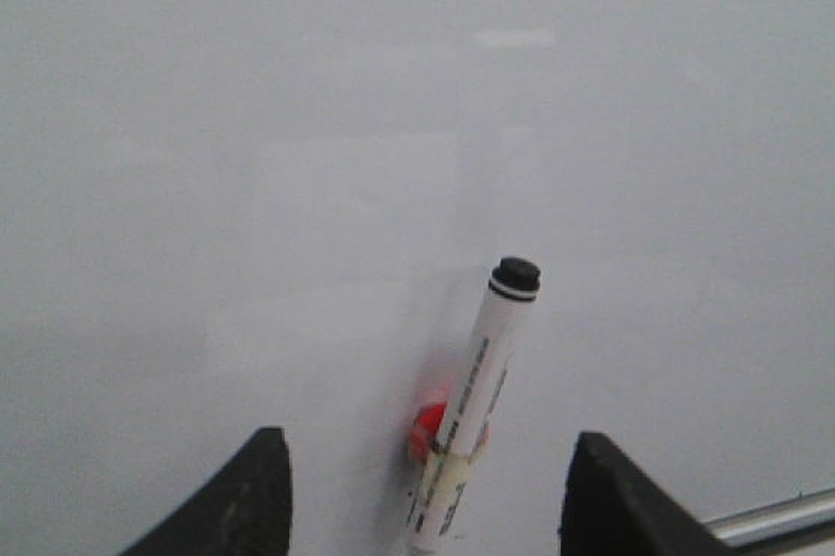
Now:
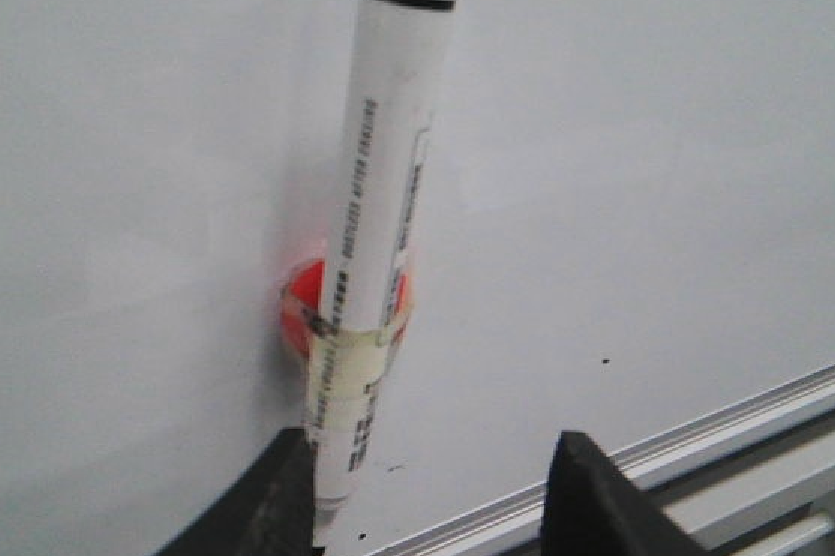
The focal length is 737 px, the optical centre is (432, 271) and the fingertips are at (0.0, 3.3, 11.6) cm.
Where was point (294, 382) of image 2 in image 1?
[411, 474]
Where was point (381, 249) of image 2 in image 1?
[479, 411]
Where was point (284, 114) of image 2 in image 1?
[432, 326]
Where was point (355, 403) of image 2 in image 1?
[450, 495]
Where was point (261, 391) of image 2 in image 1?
[387, 477]
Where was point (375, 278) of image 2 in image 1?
[473, 426]
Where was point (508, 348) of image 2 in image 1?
[547, 468]
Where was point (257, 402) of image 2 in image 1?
[383, 483]
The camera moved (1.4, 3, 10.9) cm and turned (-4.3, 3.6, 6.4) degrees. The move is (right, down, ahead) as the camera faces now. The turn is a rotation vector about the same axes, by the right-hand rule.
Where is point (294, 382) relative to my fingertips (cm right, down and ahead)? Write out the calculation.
In image 1: (411, 474)
Lens distortion: small
Corrected for the turn = (411, 474) rotated by (4.3, -3.6, -6.4) degrees = (385, 420)
Parallax in x = 385 − 294 = 91 px
Pixels from centre = 385 − 432 = -47 px
Depth = (focal length × move right − pixels from centre × move ahead) ÷ parallax = (737 × 1.4 − (-47) × 10.9) ÷ 91 = (1031.8 − (-512.3)) ÷ 91 = 1544.1 ÷ 91 = 17.0 cm
Right of the camera = (x − centre x) × depth ÷ focal length = (294 − 432) × 17.0 ÷ 737 = -3.2 cm
Down from the camera = (y − centre y) × depth ÷ focal length = (382 − 271) × 17.0 ÷ 737 = 2.6 cm
From the fingertips = (right, down, depth) − fingertips = (-3.2, 2.6, 17.0) − (0.0, 3.3, 11.6) = (-3.2, -0.7, 5.4) cm
Is that point where the fingertips would close? no
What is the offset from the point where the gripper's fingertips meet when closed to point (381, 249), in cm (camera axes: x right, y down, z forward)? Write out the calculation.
In image 1: (479, 411)
Lens distortion: small
Corrected for the turn = (479, 411) rotated by (4.3, -3.6, -6.4) degrees = (444, 351)
Parallax in y = 351 − 249 = 102 px
Pixels from centre = 351 − 271 = 80 px
Depth = (focal length × move down − pixels from centre × move ahead) ÷ parallax = (737 × 3 − 80 × 10.9) ÷ 102 = (2211 − 872) ÷ 102 = 1339 ÷ 102 = 13.1 cm
Right of the camera = (x − centre x) × depth ÷ focal length = (381 − 432) × 13.1 ÷ 737 = -0.9 cm
Down from the camera = (y − centre y) × depth ÷ focal length = (249 − 271) × 13.1 ÷ 737 = -0.4 cm
From the fingertips = (right, down, depth) − fingertips = (-0.9, -0.4, 13.1) − (0.0, 3.3, 11.6) = (-0.9, -3.7, 1.5) cm
Is that point where the fingertips would close? no
